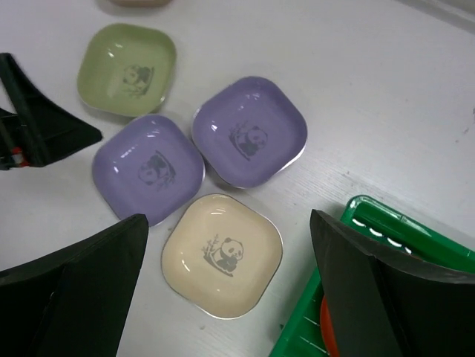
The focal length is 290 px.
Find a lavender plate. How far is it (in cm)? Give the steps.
Position in the image: (149, 169)
Endpoints: (107, 201), (187, 140)
Apparent size = sqrt((187 - 107)**2 + (201 - 140)**2) = 101 px
True size ~ 14.1 cm
Distance = focal length * true size / apparent size = 290 * 14.1 / 101 = 40.5 cm
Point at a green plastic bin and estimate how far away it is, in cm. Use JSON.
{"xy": [375, 219], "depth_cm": 38.3}
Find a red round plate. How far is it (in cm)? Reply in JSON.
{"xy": [329, 342], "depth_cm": 36.4}
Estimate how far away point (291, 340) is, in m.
0.391
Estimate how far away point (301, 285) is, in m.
0.402
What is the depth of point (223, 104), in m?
0.433
